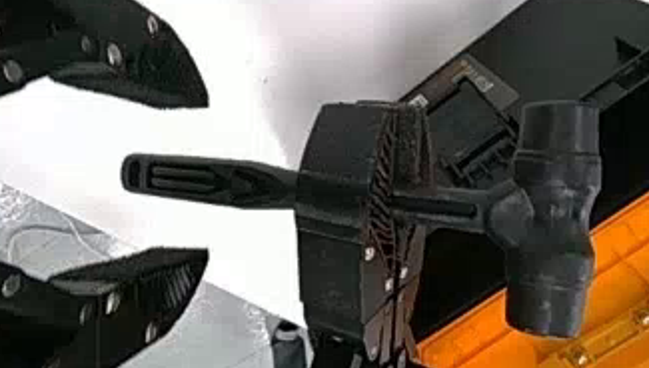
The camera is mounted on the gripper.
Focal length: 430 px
How far does the spot at (x=342, y=89) lie from the point of view of this shot (inches)? Answer: 15.2
What's the range from the camera to the spot at (x=70, y=205) (inches)? Answer: 14.9
how far past the spot at (x=174, y=65) is the spot at (x=594, y=241), depth-wise
[inches] Answer: 11.2
How far is the spot at (x=166, y=131) from me, looking through this camera (inches)? Answer: 14.2
what is distance of the spot at (x=646, y=37) to the camera
[inches] Answer: 11.3
If I'm looking through this camera, how far away is the spot at (x=120, y=107) (inches)? Answer: 13.1
I'd like to know the distance between the spot at (x=646, y=37) and the spot at (x=174, y=65). [inches] Answer: 12.3
